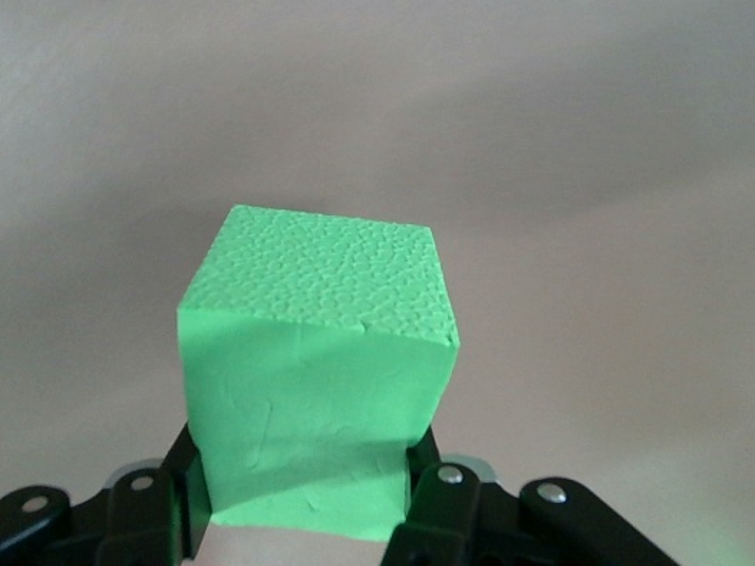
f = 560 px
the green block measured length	8.1 centimeters.
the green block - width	5.5 centimeters.
